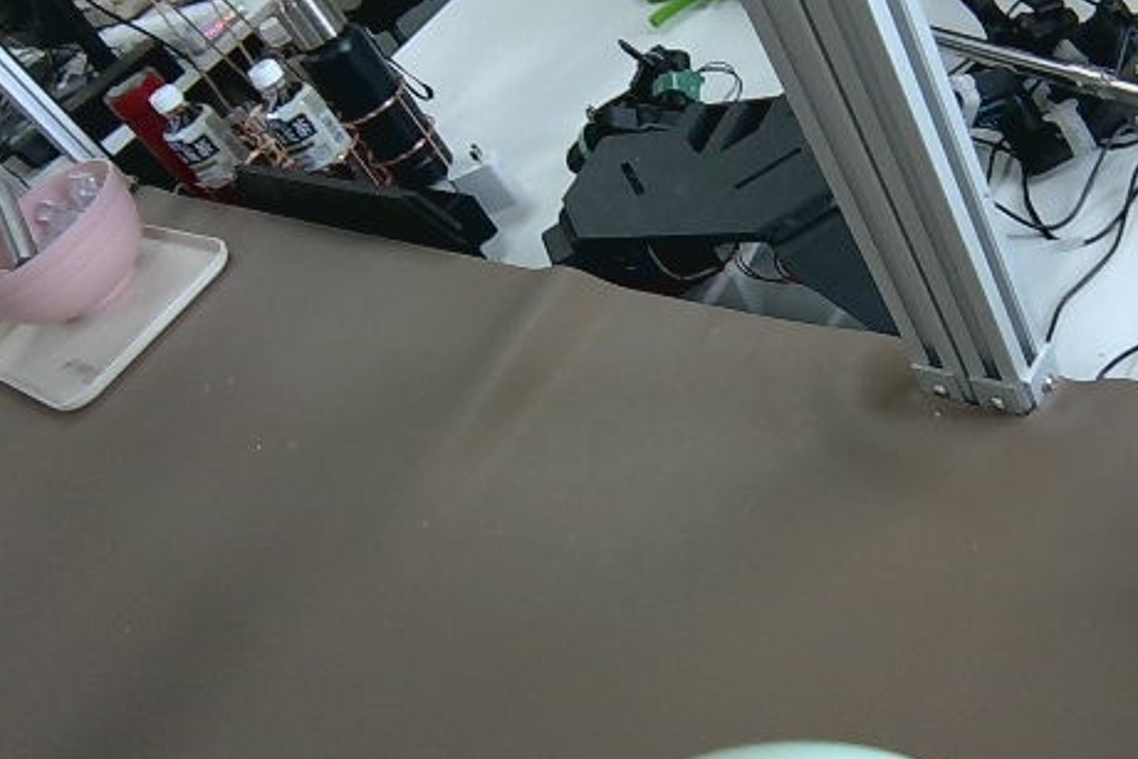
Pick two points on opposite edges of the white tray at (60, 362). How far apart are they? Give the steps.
True size ≈ 25.6 cm
Edge pixels: (11, 384), (223, 244)
Size in the image = √((223 − 11)² + (384 − 244)²) = 254 px
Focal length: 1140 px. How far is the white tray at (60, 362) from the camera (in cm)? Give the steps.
Distance from the camera = focal length × true size / size in the image = 1140 × 25.6 / 254 = 114.9 cm
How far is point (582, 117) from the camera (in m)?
1.231
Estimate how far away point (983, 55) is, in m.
0.886
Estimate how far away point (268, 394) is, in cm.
92.3
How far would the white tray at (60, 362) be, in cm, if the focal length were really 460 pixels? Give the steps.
Distance from the camera = focal length × true size / size in the image = 460 × 25.6 / 254 = 46.4 cm
